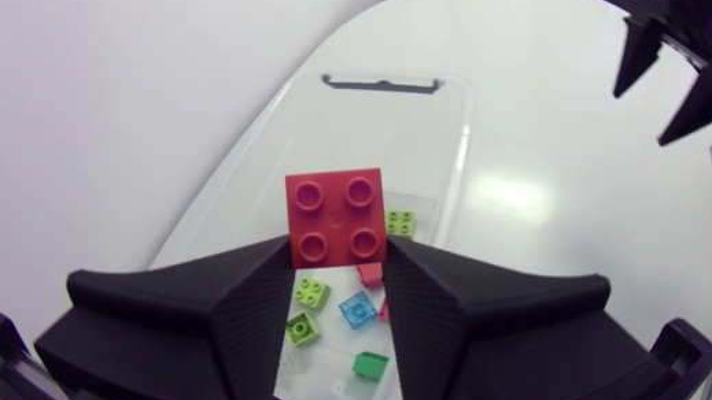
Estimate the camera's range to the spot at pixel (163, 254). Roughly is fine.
Around 45 cm.
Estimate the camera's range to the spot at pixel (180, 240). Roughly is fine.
Around 46 cm.
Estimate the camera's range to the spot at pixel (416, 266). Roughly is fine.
Around 7 cm.
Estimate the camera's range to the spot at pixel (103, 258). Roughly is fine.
Around 37 cm.
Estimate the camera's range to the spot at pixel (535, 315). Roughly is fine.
Around 4 cm.
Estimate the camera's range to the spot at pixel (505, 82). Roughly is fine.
Around 46 cm.
